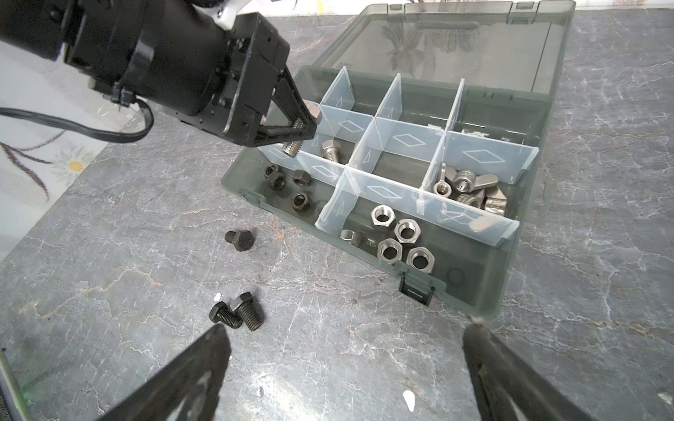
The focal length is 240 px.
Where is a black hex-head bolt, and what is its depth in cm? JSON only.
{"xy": [242, 306], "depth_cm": 24.4}
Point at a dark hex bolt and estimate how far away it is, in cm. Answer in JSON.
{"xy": [242, 239], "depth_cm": 28.1}
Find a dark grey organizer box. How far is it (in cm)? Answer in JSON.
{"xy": [422, 106], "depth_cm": 29.1}
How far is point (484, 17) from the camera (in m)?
0.353
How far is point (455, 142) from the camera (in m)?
0.225
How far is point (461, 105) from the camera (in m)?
0.264
